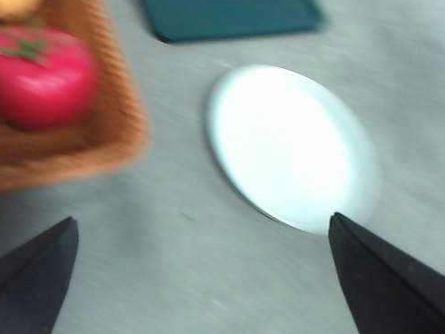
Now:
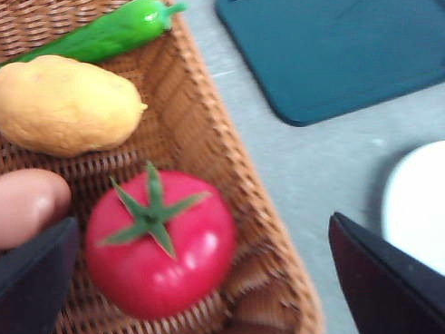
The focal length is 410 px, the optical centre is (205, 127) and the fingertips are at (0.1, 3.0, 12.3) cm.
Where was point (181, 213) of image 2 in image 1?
[56, 50]
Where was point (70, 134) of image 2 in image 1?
out of view
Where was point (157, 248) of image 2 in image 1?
[34, 65]
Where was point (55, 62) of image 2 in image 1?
out of view
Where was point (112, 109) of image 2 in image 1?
out of view
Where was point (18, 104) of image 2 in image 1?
out of view
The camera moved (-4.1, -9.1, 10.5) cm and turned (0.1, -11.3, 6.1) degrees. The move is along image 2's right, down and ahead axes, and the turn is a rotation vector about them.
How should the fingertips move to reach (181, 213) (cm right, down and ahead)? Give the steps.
In image 1: (56, 50)
Lens distortion: small
Without the rotation = (56, 50) rotated by (-0.1, 11.3, -6.1) degrees = (136, 66)
Disparity in y = 66 − 213 = -147 px
Pixels from centre = 66 − 127 = -61 px
Depth = (focal length × move down − pixels from centre × move ahead) / disparity = (410 × (-9.1) − (-61) × 10.5) / (-147) = (-3731 − (-640.5)) / (-147) = -3090.5 / (-147) = 21.0 cm
Right of the camera = (x − centre x) × depth / focal length = (181 − 205) × 21.0 / 410 = -1.2 cm
Down from the camera = (y − centre y) × depth / focal length = (213 − 127) × 21.0 / 410 = 4.4 cm
Offset = (right, down, depth) − fingertips = (-1.2, 4.4, 21.0) − (0.1, 3.0, 12.3) = (-1.3, 1.4, 8.7) cm
Would closing now pinch that exact spot? no
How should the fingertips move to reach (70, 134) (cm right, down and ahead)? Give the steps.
In image 1: out of view, so can't triangulate
Estimated depth ≈ 25.3 cm
Right of the camera = (x − centre x) × depth / focal length = (70 − 205) × 25.3 / 410 = -8.3 cm
Down from the camera = (y − centre y) × depth / focal length = (134 − 127) × 25.3 / 410 = 0.4 cm
Offset = (right, down, depth) − fingertips = (-8.3, 0.4, 25.3) − (0.1, 3.0, 12.3) = (-8.4, -2.6, 13.0) cm
Would closing now pinch that exact spot? no
